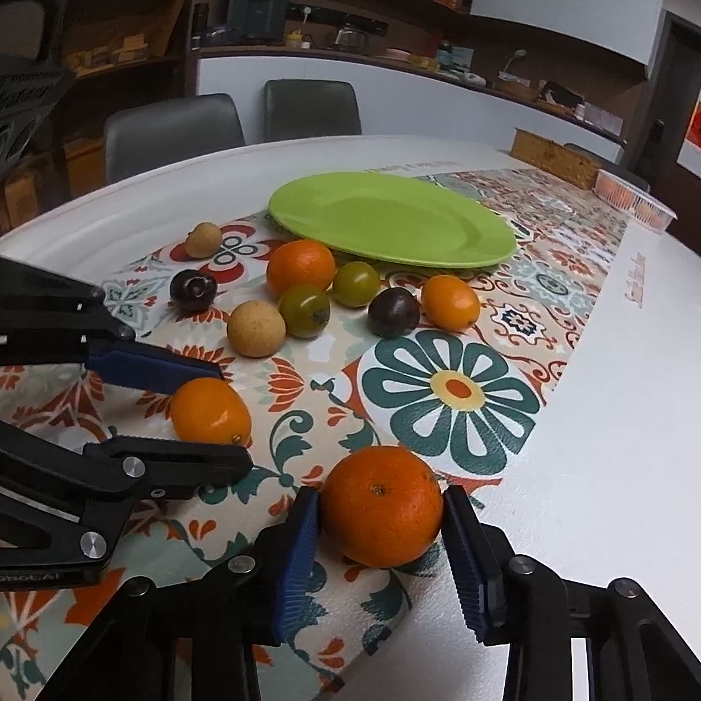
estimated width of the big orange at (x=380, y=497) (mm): 38
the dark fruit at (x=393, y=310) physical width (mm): 28
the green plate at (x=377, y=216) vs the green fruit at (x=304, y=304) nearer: green fruit
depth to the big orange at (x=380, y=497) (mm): 103
